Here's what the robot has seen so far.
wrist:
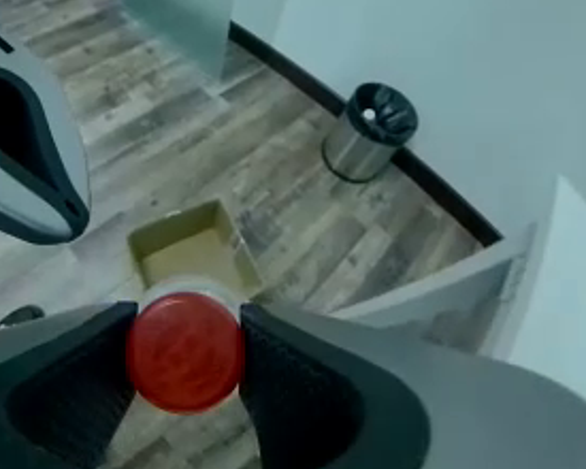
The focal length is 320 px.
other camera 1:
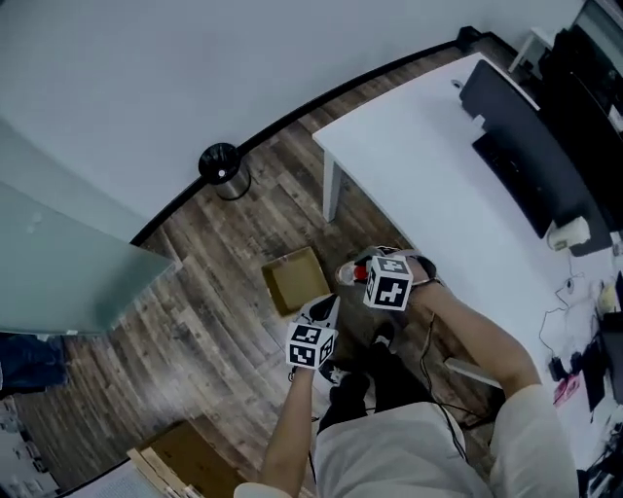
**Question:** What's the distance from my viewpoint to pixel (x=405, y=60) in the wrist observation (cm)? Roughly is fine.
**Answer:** 102

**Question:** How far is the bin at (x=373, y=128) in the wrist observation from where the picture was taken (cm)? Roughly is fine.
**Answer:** 100

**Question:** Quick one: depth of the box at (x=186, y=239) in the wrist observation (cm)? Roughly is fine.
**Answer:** 97

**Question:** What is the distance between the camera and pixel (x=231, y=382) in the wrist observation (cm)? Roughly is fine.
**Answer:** 8

